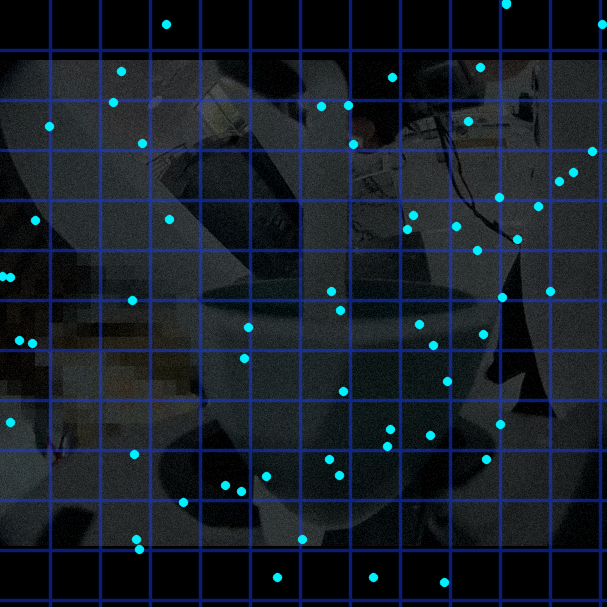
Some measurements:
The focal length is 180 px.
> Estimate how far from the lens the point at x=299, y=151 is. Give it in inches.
Estimated at 37.2 in.
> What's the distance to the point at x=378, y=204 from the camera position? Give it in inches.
Around 29.1 in.
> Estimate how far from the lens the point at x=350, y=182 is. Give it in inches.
That's 27.3 in.
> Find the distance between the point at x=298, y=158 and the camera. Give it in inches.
It's about 38.8 in away.
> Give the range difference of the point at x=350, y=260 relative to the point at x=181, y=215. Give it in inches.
Approximately -11.3 in.
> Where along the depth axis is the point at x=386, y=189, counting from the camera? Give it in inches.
Roughly 26.1 in from the viewpoint.
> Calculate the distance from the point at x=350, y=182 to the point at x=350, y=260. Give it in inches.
They're about 24.7 in apart.
